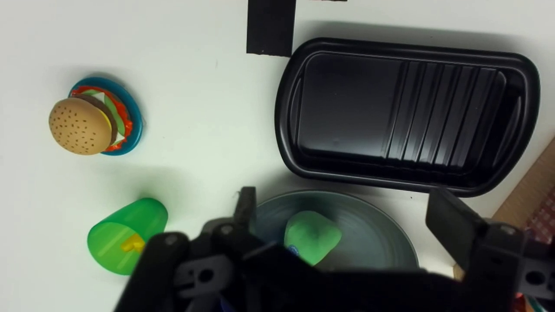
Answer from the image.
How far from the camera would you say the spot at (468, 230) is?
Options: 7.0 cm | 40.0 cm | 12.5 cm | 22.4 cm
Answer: 12.5 cm
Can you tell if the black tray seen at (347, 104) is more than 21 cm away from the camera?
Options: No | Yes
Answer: Yes
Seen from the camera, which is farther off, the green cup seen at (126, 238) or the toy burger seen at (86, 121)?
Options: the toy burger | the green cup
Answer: the green cup
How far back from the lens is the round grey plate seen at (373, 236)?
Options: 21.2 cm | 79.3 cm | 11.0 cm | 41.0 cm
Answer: 41.0 cm
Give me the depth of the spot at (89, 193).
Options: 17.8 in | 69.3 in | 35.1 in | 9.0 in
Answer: 17.8 in
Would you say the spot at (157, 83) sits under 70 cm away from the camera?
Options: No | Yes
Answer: Yes
